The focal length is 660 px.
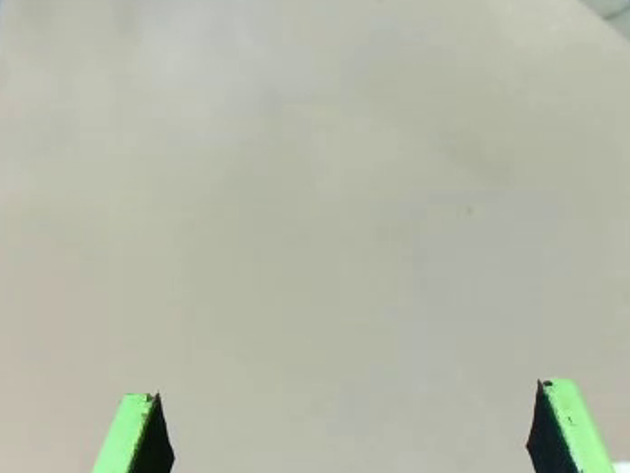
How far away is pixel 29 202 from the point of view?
1.655ft

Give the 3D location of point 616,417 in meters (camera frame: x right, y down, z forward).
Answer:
(0.152, 0.092, 0.301)

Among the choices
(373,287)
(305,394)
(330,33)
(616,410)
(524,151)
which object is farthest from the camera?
(330,33)

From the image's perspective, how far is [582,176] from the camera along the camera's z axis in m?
0.41

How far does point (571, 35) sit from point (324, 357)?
35.5cm

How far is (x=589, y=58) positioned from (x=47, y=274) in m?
0.45

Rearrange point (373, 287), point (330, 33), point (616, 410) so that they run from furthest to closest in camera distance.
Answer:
point (330, 33) → point (373, 287) → point (616, 410)

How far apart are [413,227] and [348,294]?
6.3cm

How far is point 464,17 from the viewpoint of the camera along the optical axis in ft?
1.83

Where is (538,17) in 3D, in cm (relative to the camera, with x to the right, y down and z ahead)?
(19.8, -19.4, 53.9)

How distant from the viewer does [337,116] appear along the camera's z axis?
1.626ft

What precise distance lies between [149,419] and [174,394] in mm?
250

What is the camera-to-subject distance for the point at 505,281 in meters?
0.37

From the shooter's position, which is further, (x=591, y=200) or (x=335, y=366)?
(x=591, y=200)

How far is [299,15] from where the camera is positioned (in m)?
0.61

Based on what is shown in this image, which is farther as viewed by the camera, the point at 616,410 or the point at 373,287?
the point at 373,287

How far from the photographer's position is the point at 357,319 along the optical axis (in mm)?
372

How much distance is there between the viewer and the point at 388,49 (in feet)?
1.78

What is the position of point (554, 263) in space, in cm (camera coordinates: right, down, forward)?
(14.1, 1.6, 37.0)

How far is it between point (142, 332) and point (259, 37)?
32.3cm

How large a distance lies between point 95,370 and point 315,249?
15.7 cm

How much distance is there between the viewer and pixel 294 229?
1.401 feet

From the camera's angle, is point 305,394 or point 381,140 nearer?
point 305,394
